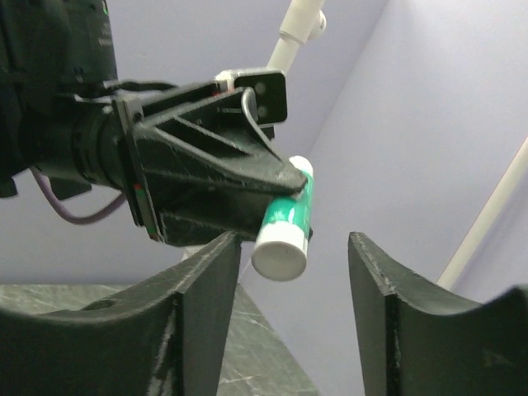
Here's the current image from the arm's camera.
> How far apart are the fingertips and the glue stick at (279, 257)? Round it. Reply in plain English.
From the fingertips, the distance to the glue stick at (279, 257) comes to 2 centimetres.
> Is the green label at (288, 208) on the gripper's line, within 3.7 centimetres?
yep
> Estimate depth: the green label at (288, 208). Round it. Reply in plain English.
Relative to the camera, the green label at (288, 208) sits at a depth of 14 centimetres.
